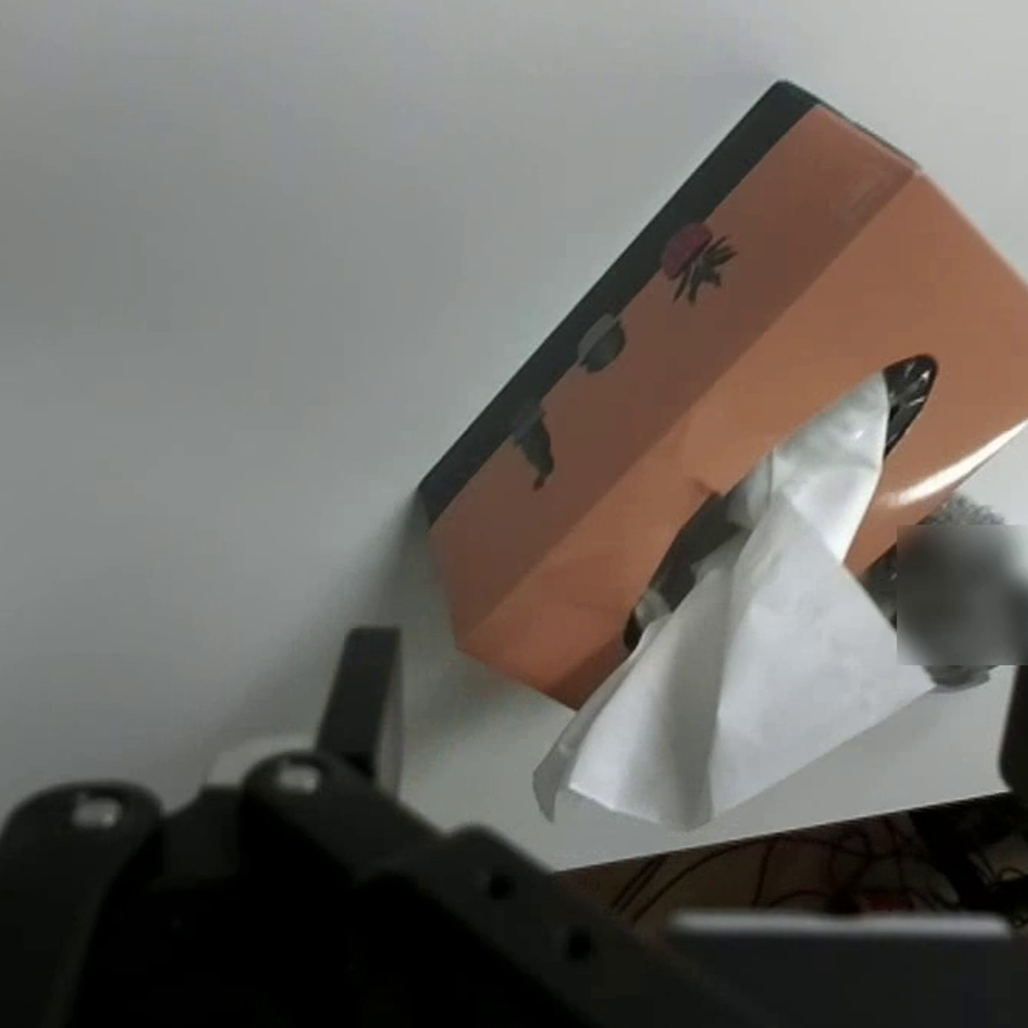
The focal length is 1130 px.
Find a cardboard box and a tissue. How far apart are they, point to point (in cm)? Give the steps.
Cardboard box: pixel (804, 273), depth ≈ 38.3 cm
Tissue: pixel (763, 675), depth ≈ 35.3 cm
Offset in the image plane ≈ 13.4 cm
Depth offset = 38.3 − 35.3 = 3.0 cm
Total distance = √(offset in the image plane² + depth offset²) = √(13.4² + 3.0²) = 13.7 cm
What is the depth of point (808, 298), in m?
0.38
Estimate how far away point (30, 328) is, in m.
0.46
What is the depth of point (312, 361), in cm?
49.3
